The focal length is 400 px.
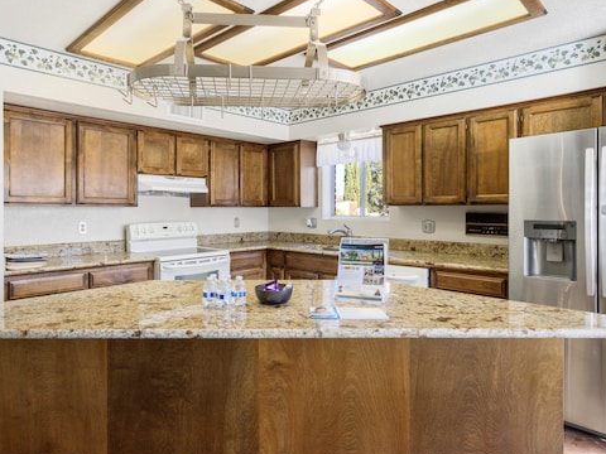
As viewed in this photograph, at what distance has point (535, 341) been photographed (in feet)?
5.14

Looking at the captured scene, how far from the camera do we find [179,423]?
4.96ft

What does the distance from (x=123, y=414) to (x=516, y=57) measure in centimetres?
351

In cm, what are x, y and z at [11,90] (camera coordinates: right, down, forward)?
(-203, -96, 264)

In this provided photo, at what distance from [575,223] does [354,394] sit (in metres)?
1.89

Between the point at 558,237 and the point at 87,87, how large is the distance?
349cm

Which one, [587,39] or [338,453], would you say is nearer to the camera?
[338,453]

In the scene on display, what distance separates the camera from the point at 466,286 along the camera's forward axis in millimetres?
3122

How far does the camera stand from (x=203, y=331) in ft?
4.24

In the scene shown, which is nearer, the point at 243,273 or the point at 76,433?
the point at 76,433

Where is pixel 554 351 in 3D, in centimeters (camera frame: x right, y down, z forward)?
(93, 46, 158)

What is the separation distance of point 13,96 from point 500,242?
12.9 ft

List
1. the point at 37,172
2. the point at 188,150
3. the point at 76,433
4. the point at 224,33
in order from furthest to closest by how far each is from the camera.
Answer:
the point at 188,150
the point at 37,172
the point at 224,33
the point at 76,433

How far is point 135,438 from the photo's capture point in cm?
150

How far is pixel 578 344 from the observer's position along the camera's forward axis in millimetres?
2560

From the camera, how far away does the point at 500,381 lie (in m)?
1.56

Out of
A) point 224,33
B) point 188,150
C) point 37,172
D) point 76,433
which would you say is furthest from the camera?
point 188,150

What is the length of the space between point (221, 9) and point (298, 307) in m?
1.79

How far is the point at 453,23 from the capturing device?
2.68 m

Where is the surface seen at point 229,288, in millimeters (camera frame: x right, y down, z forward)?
(-302, 247, 1618)

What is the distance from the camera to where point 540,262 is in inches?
108

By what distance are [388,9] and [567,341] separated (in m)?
2.26

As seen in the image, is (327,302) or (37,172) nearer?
(327,302)
